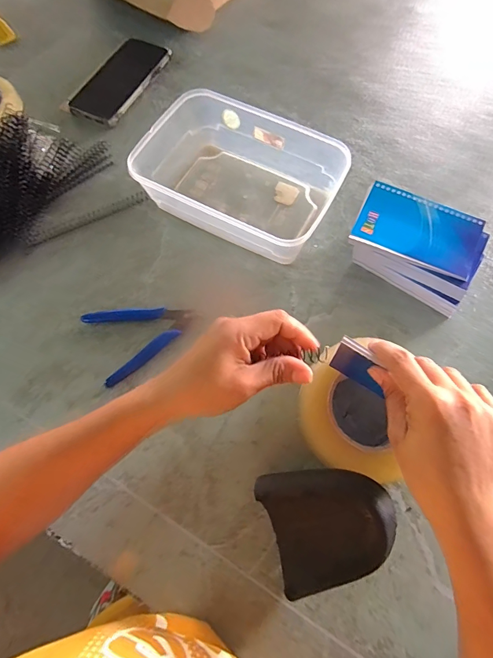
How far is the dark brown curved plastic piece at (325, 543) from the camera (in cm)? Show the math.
Opposite edges: (276, 542), (394, 505)
Actual size across the line of sight ≈ 10.4 cm
Size in the image = √((394 - 276)² + (542 - 505)²) = 124 px
Focal length ≈ 380 px
Depth = focal length × actual size / size in the image = 380 × 10.4 / 124 = 31.9 cm
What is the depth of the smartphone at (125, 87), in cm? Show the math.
Opposite edges: (152, 43), (86, 118)
Actual size across the line of sight ≈ 14.7 cm
Size in the image = √((152 - 86)² + (118 - 43)²) = 100 px
Depth = focal length × actual size / size in the image = 380 × 14.7 / 100 = 55.9 cm
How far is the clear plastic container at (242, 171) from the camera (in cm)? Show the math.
Opposite edges: (147, 132), (327, 210)
Actual size across the line of sight ≈ 24.1 cm
Size in the image = √((327 - 147)² + (210 - 132)²) = 196 px
Depth = focal length × actual size / size in the image = 380 × 24.1 / 196 = 46.7 cm
